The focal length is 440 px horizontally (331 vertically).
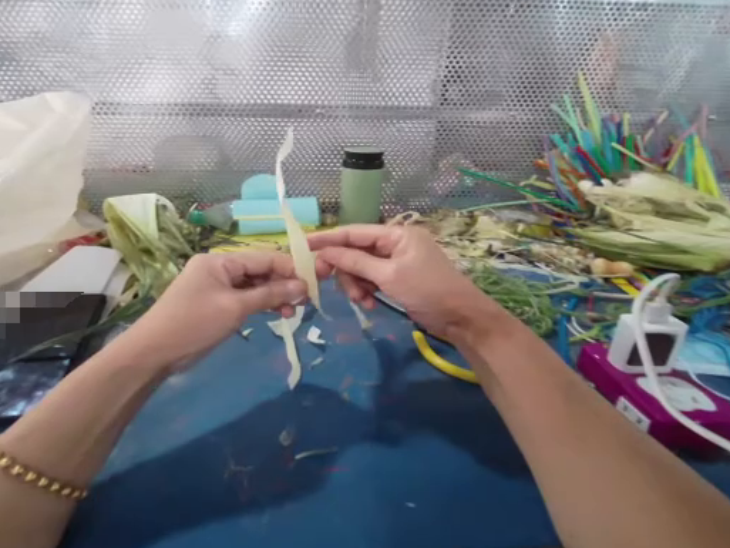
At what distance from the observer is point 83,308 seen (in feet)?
1.400

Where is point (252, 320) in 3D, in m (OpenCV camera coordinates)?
(-0.118, 0.061, 0.474)

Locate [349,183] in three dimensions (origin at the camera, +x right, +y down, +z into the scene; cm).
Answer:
(-2.5, -19.3, 69.3)

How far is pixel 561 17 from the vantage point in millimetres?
824

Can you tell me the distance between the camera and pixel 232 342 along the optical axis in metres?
0.442

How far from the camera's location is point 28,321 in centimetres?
39.4

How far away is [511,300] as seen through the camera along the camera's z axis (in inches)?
20.00

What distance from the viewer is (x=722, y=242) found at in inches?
23.57

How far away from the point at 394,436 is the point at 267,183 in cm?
55.5

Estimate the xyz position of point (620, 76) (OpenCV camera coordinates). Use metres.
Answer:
(0.444, -0.452, 0.740)

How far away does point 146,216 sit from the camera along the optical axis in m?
0.518

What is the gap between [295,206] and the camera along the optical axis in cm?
70.3

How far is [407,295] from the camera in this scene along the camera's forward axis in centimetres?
30.0
